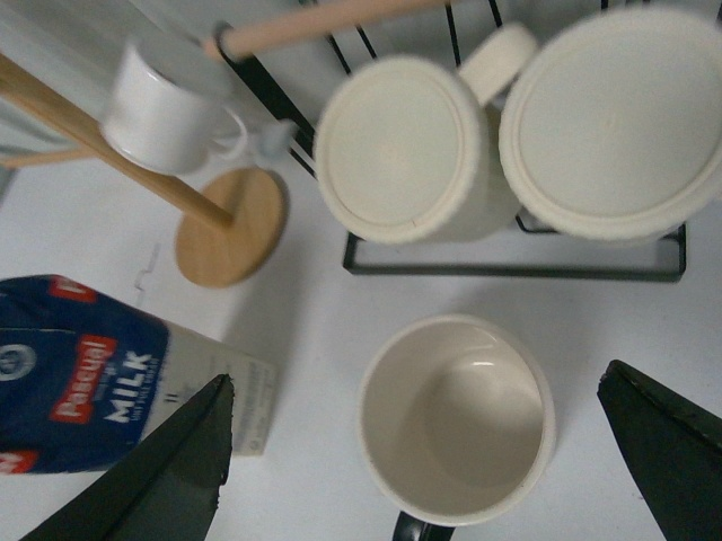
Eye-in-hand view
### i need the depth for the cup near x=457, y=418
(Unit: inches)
It's 11.0 inches away.

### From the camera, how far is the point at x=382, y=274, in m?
Looks like 0.340 metres.

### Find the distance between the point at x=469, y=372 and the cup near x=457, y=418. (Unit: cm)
Estimated: 3.0 centimetres.

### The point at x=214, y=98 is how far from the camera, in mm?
Its depth is about 298 millimetres.

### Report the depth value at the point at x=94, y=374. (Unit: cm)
That's 23.0 centimetres.

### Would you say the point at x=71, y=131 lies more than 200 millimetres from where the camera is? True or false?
True.

